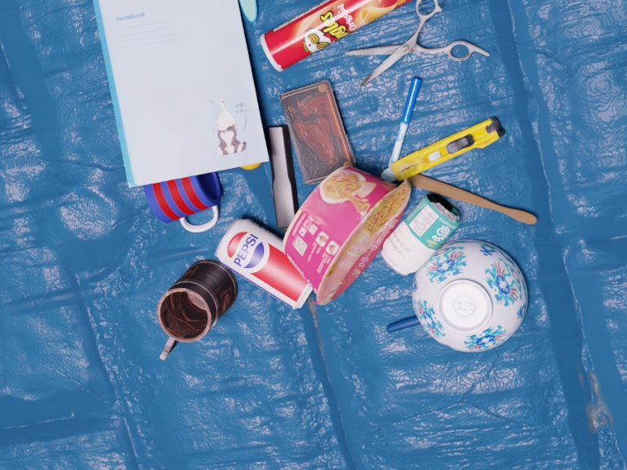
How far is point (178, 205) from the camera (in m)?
0.977
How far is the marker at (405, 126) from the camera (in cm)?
95.3
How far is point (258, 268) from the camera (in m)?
0.966
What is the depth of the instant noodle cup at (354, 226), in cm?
92.5
